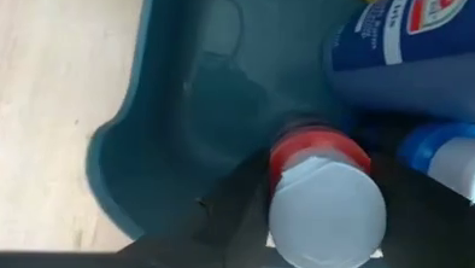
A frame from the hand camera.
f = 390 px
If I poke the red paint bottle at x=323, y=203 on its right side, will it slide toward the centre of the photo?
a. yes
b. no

a. yes

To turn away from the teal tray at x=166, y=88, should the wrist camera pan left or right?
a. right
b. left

a. right

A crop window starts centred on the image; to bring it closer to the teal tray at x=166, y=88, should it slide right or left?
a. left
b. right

a. left

